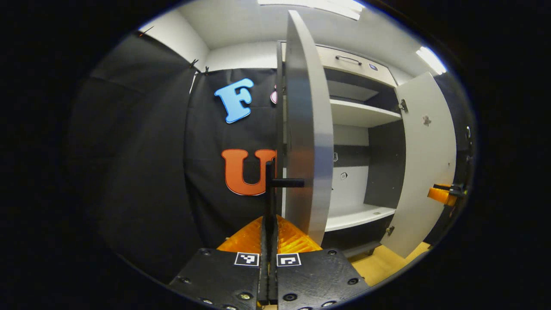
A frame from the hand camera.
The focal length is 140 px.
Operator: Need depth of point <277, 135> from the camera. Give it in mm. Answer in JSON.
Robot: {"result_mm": 321}
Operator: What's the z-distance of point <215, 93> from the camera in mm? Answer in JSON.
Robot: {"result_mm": 739}
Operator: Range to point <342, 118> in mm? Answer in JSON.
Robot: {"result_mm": 486}
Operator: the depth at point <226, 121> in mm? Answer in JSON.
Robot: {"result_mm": 764}
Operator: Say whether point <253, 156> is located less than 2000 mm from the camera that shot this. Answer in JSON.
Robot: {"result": true}
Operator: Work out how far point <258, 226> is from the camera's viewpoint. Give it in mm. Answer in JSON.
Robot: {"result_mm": 113}
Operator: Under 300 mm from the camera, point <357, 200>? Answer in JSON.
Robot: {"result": false}
